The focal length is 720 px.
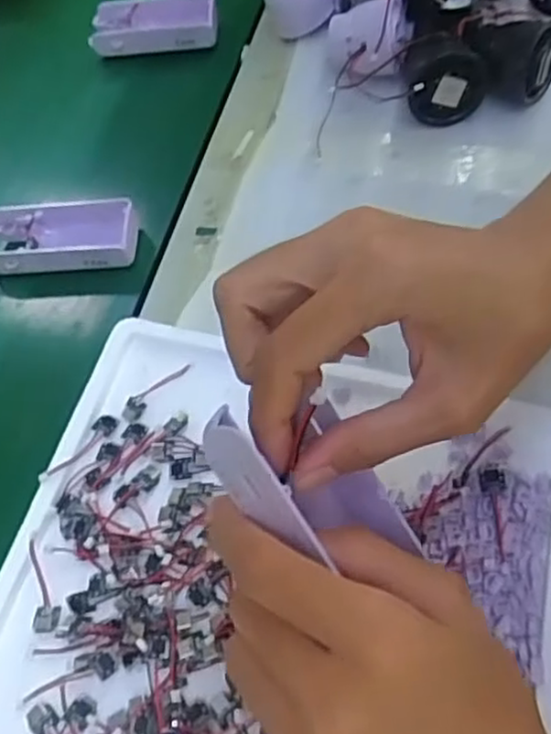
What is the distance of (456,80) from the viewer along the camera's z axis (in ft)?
1.58

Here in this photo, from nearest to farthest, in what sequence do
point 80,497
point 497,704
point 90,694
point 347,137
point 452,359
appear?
point 497,704 < point 452,359 < point 90,694 < point 80,497 < point 347,137

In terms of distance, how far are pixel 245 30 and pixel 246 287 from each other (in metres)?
0.46

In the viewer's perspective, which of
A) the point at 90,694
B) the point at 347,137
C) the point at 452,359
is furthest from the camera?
the point at 347,137

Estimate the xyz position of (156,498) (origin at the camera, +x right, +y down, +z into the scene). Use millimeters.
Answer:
(-63, 70, 389)

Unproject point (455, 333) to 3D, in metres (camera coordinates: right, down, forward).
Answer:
(0.057, -0.011, 0.225)

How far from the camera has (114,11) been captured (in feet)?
2.01

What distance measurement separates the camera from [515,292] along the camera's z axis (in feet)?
0.76

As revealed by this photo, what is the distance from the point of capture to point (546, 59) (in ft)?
1.58

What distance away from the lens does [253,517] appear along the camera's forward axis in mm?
235

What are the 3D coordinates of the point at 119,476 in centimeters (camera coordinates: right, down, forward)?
(-8.6, 5.9, 39.9)

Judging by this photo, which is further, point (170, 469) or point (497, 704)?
point (170, 469)

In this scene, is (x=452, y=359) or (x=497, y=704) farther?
(x=452, y=359)

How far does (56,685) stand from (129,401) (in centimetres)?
14.7

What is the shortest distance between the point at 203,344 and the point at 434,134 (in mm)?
234

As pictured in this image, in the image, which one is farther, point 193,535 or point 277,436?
point 193,535

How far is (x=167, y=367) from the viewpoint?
0.43 meters

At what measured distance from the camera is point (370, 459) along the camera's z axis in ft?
0.78

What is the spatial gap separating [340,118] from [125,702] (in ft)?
1.31

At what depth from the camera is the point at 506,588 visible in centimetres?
34.3

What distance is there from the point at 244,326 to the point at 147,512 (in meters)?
0.18

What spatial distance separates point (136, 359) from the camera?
42.8 centimetres

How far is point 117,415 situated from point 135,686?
143 mm
